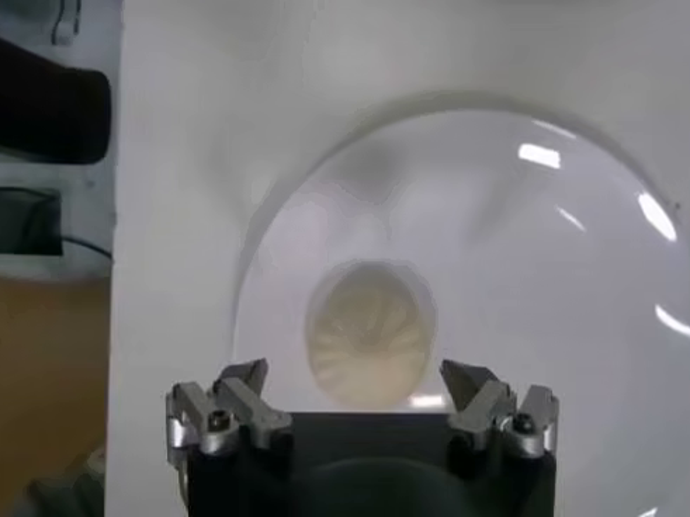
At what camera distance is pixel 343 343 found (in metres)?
0.307

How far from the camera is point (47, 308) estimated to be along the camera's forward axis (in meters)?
1.070

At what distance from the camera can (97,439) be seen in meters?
1.062

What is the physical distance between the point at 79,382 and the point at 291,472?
44.77 inches

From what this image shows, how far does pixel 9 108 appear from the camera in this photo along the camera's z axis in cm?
70.2

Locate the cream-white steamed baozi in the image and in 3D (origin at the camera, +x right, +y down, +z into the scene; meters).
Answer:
[371, 330], at (0.017, 0.048, 0.308)

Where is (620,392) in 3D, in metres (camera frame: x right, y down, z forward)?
(0.192, 0.094, 0.327)

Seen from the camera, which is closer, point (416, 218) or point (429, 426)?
point (429, 426)

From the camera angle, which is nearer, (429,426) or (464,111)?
(429,426)

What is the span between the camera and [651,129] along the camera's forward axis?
0.337 m

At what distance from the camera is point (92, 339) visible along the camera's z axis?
3.508 feet

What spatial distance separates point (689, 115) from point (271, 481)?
377mm

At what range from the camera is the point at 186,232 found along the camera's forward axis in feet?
1.072

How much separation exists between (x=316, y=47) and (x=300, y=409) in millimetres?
254

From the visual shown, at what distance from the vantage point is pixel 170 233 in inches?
12.86

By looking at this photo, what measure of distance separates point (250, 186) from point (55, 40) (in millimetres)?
812

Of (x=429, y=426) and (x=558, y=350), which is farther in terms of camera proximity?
(x=558, y=350)

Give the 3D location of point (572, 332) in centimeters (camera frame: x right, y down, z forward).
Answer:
(15.9, 5.2, 32.8)
